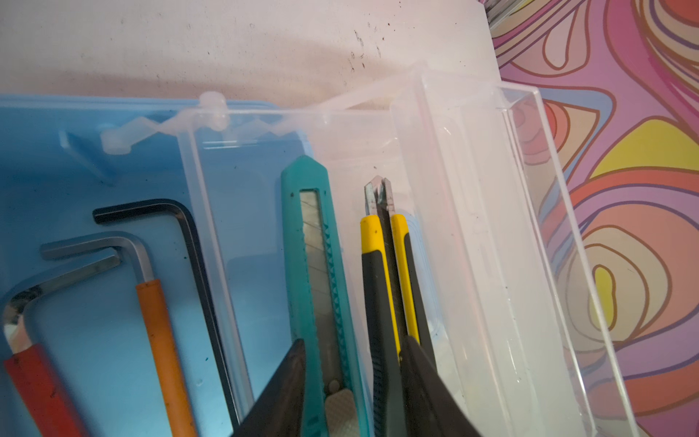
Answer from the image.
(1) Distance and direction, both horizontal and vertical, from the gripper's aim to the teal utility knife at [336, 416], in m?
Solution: 0.006 m to the left, 0.030 m down
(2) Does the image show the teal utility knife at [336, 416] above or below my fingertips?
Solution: below
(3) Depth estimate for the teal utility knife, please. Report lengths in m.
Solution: 0.103 m
